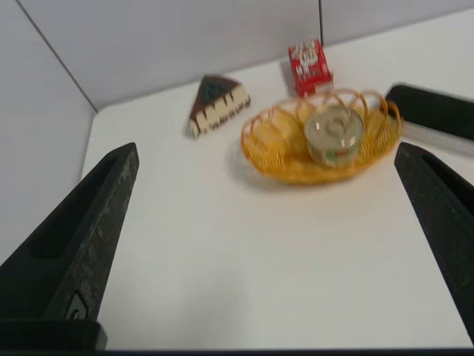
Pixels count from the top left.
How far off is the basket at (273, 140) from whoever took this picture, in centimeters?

43.6 cm.

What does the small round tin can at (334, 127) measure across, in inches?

2.5 in.

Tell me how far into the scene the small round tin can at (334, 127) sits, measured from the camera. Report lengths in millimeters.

397 mm.

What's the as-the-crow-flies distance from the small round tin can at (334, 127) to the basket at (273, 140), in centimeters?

7.6 cm.

